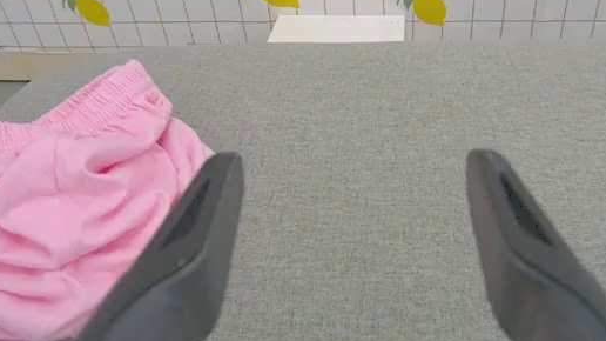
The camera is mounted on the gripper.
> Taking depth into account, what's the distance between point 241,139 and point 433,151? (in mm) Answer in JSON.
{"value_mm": 118}
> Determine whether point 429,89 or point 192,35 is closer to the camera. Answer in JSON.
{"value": "point 429,89"}
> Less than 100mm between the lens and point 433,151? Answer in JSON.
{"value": false}
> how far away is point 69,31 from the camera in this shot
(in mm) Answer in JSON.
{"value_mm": 1052}
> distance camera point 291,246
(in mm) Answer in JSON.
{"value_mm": 287}
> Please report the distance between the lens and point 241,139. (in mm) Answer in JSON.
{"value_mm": 359}
